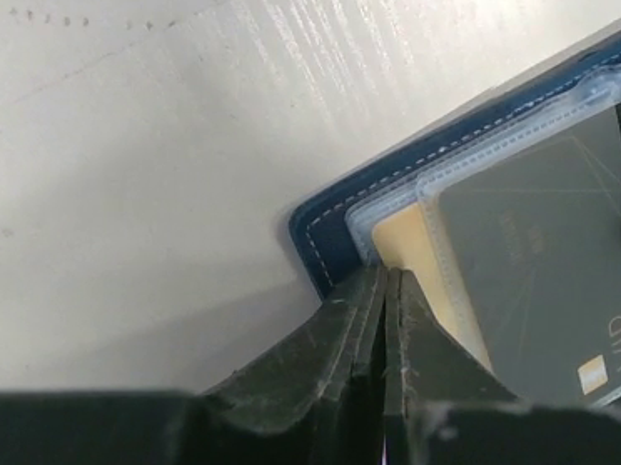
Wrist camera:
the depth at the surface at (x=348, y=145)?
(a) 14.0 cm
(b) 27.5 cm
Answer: (a)
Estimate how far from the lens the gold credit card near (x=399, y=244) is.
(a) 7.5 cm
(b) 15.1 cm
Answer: (b)
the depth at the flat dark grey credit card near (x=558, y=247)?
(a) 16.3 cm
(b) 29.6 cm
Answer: (a)
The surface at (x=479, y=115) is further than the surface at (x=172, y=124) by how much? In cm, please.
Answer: 2.2 cm
